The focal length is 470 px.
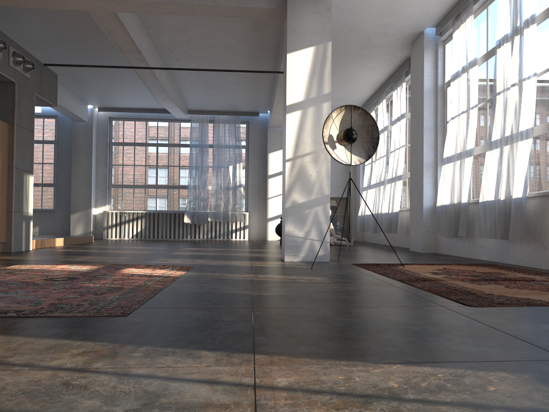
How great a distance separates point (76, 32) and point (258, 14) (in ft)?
13.7

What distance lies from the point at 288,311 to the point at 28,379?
4.47ft

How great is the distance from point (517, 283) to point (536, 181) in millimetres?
2313

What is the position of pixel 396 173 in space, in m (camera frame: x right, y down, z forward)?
(2.26, -0.96, 10.56)

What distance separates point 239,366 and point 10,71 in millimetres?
7750

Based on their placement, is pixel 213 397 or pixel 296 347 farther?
pixel 296 347

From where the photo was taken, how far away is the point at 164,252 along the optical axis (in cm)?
772

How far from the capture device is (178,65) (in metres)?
10.5

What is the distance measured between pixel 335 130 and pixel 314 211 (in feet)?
3.55

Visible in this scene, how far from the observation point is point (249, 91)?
40.8 ft

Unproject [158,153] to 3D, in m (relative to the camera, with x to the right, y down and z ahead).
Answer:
(-4.21, -1.94, 14.70)

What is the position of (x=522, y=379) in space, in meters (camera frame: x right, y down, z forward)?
(0.70, 0.50, 1.45)

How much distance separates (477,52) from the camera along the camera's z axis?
720 cm

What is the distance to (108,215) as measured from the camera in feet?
47.7

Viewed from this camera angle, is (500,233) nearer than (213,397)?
No

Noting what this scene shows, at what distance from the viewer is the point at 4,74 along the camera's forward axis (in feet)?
23.8

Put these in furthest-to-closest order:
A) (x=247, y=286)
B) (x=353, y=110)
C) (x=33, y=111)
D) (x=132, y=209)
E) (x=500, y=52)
(x=132, y=209) > (x=33, y=111) > (x=500, y=52) > (x=353, y=110) > (x=247, y=286)

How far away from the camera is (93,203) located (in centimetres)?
1430

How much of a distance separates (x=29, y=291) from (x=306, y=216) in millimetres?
3588

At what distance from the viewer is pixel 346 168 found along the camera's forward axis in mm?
15271

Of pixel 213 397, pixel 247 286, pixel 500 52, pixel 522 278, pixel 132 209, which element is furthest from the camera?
pixel 132 209

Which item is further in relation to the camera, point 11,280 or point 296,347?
point 11,280

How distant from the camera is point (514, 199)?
18.3 ft
